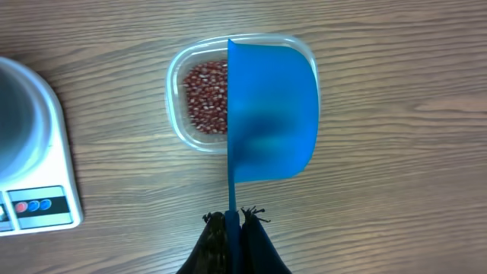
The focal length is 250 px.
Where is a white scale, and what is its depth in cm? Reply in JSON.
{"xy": [39, 199], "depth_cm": 30.6}
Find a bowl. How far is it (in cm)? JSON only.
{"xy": [207, 50], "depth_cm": 25.5}
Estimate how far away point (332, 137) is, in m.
0.34
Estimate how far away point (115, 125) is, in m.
0.32
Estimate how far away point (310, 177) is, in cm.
35.1
